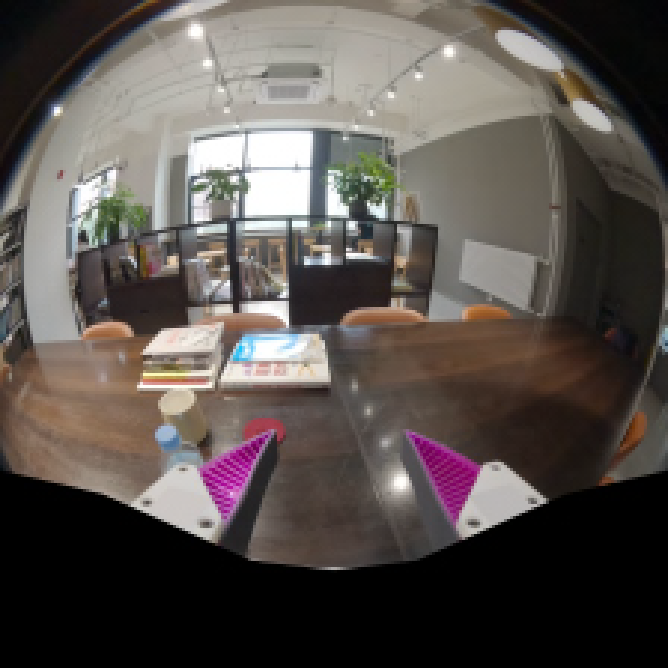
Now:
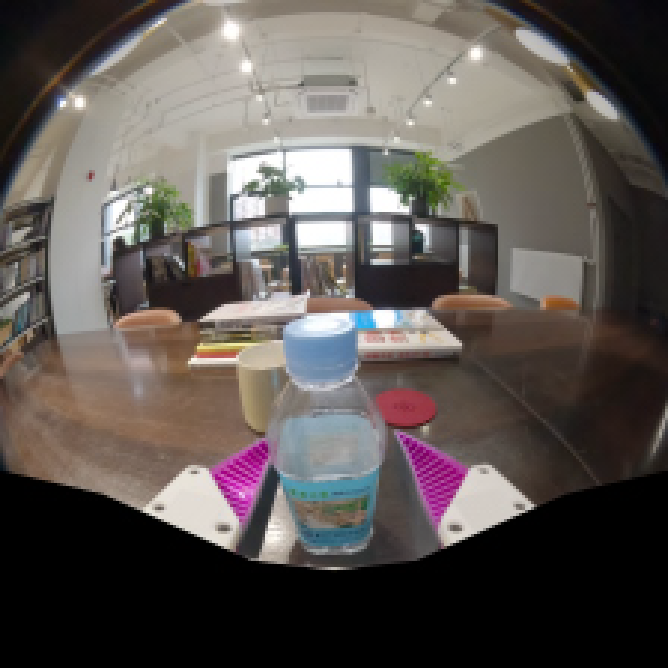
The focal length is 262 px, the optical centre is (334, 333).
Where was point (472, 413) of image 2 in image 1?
[310, 442]
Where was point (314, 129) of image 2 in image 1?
[277, 112]
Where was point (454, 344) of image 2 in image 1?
[323, 378]
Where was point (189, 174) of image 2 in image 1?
[151, 158]
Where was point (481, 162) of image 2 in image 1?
[443, 152]
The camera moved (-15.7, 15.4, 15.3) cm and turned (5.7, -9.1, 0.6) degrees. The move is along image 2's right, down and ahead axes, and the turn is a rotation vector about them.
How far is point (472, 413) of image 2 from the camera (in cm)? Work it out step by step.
In image 1: (310, 442)
Lens distortion: too large to triangulate
Depth by eye ≈ 30.5 cm
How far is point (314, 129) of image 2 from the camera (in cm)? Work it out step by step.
In image 1: (277, 112)
Lens distortion: too large to triangulate
Depth by eye ≈ 446.8 cm
